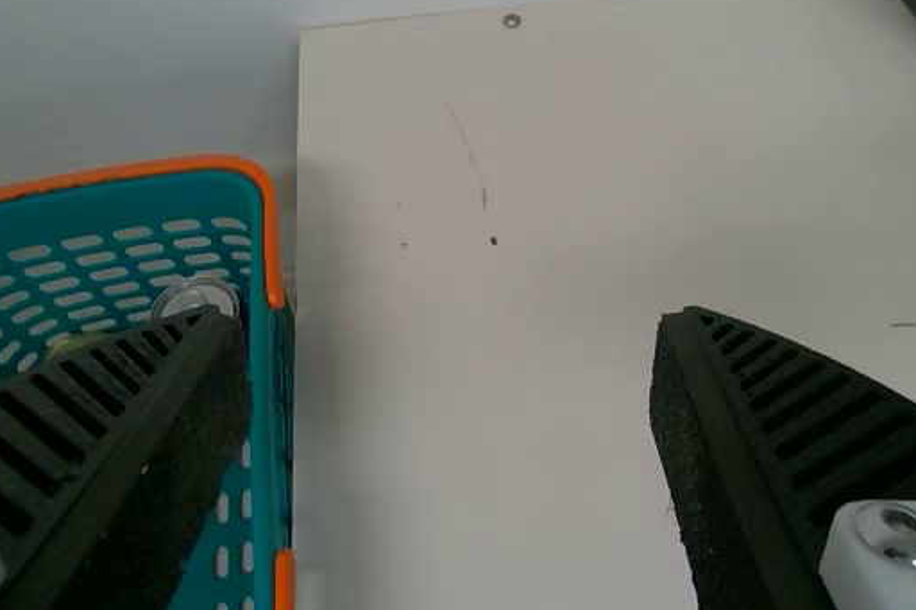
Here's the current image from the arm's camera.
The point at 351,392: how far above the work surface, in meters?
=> about 0.000 m
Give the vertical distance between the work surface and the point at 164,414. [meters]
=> about 0.296 m
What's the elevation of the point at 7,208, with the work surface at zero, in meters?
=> about 0.035 m
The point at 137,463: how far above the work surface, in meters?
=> about 0.301 m
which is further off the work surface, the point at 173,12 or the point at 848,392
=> the point at 848,392
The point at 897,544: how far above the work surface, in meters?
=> about 0.312 m
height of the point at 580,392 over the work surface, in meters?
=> about 0.000 m
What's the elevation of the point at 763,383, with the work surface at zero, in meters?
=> about 0.290 m
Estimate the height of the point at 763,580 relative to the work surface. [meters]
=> about 0.305 m
